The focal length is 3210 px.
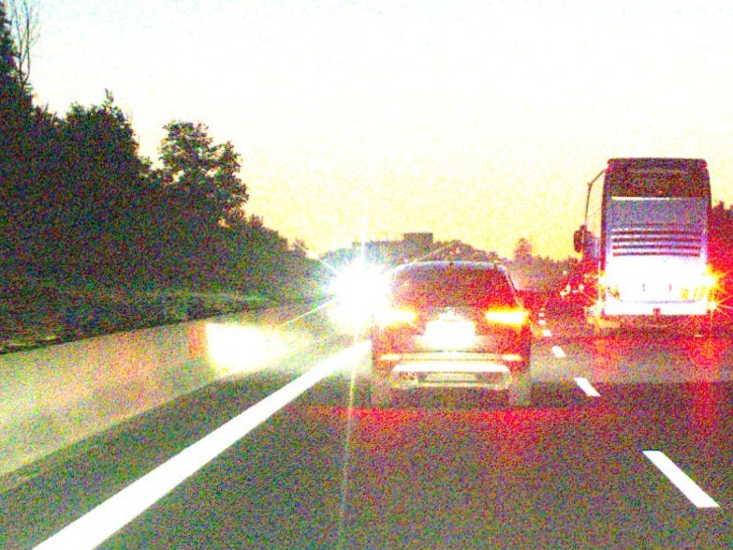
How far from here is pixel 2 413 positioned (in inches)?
895

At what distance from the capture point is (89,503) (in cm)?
2066

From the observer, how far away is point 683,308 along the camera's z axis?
71.1 meters

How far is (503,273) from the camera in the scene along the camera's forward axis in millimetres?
33205

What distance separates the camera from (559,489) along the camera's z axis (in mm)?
22434

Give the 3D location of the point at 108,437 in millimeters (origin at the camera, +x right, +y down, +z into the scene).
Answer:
(-2198, 1370, 27418)

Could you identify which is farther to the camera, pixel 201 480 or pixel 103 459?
pixel 103 459

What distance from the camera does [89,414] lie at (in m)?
27.3

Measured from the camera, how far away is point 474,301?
33.0 m

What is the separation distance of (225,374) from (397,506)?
759 inches

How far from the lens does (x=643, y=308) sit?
7117cm

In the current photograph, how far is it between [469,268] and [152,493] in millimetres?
12252

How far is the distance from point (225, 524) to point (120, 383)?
10937 millimetres

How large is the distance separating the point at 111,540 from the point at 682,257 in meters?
53.9

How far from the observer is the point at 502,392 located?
109ft

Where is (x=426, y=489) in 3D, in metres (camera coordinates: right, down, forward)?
(0.42, 1.48, 22.32)

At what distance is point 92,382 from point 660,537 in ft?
33.1

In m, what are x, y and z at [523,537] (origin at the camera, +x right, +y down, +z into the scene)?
(0.91, 1.51, 18.56)

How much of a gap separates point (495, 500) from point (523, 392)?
11.9 metres
